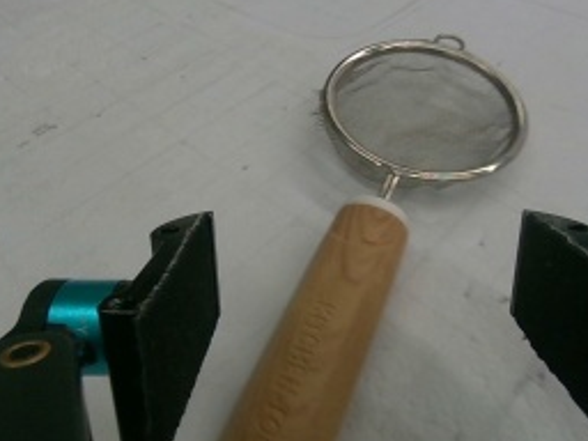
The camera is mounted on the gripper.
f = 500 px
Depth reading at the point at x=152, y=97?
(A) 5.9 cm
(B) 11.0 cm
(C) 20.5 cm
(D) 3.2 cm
(C)
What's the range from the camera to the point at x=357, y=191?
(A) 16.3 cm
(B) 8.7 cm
(A)
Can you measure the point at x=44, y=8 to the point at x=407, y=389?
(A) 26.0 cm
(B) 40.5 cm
(A)
